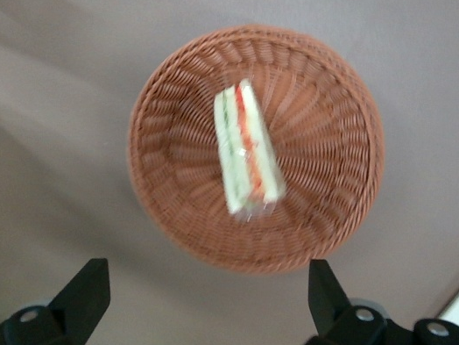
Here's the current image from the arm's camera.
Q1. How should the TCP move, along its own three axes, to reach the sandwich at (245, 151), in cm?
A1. Right by 2.2 centimeters, up by 2.5 centimeters, forward by 18.9 centimeters

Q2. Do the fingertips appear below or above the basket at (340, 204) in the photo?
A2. Below

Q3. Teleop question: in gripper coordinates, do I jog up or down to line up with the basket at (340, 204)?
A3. Down

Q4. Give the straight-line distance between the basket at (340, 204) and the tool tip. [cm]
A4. 28.7 centimeters

